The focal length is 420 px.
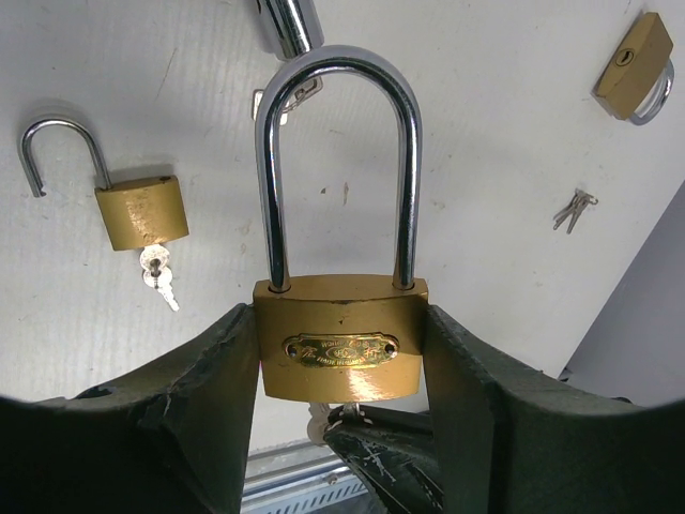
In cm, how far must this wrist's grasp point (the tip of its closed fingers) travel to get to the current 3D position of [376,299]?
2.2

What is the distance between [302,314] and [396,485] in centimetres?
9.6

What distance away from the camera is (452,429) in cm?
10.0

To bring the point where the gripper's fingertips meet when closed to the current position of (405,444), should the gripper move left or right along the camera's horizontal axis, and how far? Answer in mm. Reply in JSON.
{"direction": "right", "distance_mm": 24}

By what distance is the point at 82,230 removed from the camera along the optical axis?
202mm

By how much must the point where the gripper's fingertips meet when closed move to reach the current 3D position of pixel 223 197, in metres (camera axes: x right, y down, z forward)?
(-0.066, -0.053, 0.081)

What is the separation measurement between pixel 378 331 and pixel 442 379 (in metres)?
0.030

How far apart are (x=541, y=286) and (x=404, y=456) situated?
0.358 meters

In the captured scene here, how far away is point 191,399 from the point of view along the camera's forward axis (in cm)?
7.5

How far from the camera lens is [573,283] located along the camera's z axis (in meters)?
0.500

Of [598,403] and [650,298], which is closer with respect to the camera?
[598,403]

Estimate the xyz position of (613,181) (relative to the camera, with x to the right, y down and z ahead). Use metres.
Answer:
(0.281, -0.083, 0.431)

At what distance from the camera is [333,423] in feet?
0.580

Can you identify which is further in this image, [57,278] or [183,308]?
[183,308]

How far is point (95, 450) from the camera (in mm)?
51

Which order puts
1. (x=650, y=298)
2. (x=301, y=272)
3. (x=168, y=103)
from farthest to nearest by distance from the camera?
(x=650, y=298) > (x=301, y=272) > (x=168, y=103)

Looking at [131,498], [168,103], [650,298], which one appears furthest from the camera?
[650,298]

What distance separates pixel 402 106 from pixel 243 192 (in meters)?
0.141

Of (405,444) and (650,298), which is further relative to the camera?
(650,298)

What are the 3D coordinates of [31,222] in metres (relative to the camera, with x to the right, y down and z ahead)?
(-0.142, -0.018, 0.189)

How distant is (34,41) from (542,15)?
28.9 centimetres

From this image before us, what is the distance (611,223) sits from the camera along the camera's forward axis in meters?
0.475

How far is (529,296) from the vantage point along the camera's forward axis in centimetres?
46.1

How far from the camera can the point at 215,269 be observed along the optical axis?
0.819 feet

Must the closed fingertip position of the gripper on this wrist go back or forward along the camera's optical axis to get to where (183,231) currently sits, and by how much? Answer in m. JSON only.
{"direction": "forward", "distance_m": 0.066}

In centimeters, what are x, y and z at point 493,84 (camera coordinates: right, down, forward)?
(10.3, -12.1, 28.6)

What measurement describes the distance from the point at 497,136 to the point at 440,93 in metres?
0.071
